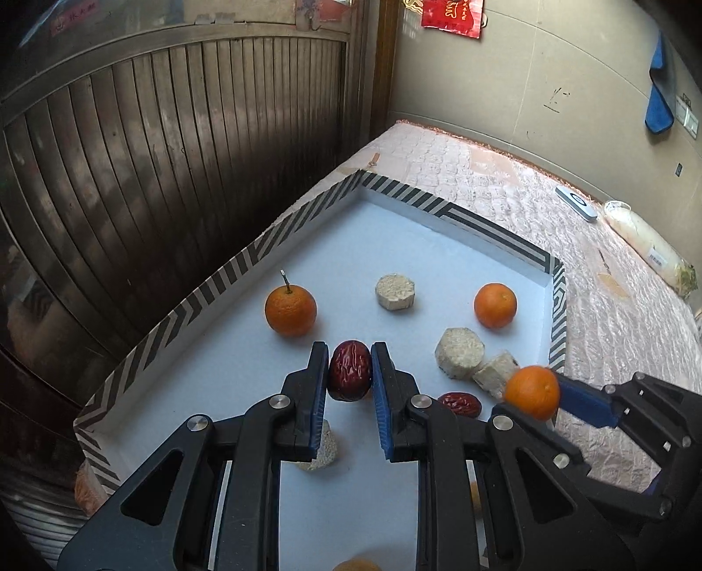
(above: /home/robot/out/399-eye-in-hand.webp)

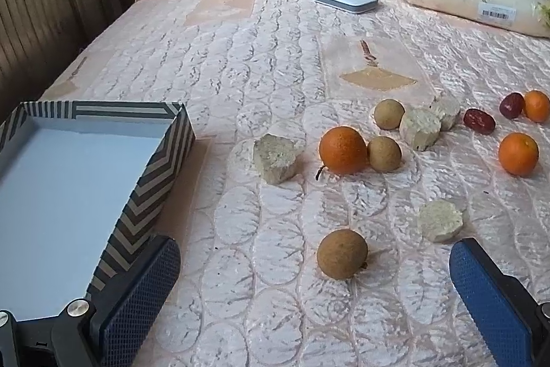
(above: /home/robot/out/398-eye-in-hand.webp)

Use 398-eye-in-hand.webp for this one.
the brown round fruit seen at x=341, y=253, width 2.8 cm
